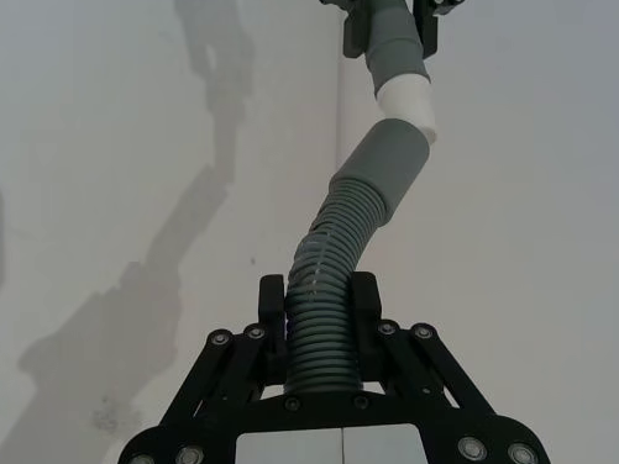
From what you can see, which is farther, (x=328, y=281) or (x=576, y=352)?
(x=576, y=352)

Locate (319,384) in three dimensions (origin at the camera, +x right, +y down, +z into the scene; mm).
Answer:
(3, 45, 141)

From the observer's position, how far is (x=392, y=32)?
204 mm

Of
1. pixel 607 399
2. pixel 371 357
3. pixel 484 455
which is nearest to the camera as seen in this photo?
pixel 484 455

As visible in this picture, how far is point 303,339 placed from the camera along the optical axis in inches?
5.86

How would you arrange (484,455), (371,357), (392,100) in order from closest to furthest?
(484,455)
(371,357)
(392,100)

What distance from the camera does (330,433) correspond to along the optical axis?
0.10m

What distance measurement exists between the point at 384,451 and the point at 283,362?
51mm

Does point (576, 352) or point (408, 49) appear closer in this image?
point (408, 49)

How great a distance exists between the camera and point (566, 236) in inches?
16.08

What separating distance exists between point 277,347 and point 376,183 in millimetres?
69

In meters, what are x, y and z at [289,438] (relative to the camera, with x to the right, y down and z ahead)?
(-0.004, 0.044, 0.103)

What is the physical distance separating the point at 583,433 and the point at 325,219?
1.173 feet

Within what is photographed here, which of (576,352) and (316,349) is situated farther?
(576,352)

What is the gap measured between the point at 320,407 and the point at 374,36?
0.520ft

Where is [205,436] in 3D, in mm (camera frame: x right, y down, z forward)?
(-23, 45, 104)

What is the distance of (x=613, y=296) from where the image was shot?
412 mm

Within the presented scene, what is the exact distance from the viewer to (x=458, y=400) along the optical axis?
0.12 metres

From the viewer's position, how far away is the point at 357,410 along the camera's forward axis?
0.11 meters

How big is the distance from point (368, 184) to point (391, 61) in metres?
0.06

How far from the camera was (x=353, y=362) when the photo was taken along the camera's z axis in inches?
5.77

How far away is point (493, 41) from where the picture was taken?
1.338 ft
